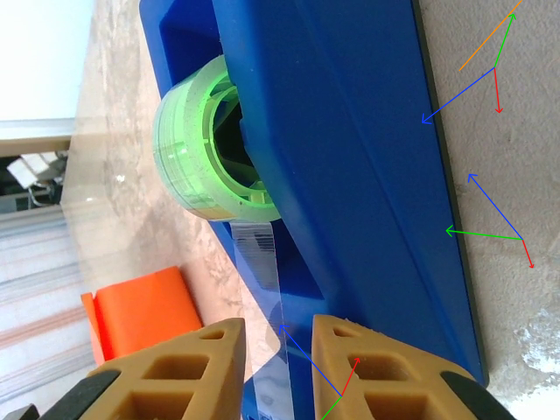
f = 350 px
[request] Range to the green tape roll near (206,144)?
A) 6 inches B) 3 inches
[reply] B
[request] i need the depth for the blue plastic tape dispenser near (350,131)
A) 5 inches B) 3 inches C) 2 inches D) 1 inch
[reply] B
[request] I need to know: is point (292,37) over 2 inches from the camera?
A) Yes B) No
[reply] A
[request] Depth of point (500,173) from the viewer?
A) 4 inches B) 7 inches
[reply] A
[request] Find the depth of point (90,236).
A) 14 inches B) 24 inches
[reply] B
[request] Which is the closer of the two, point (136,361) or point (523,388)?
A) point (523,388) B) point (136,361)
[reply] B
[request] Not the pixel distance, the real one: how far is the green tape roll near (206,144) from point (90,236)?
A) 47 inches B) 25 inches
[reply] B
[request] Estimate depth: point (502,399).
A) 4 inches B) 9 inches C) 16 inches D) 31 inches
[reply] A
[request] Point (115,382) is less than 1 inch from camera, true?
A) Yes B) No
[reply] B
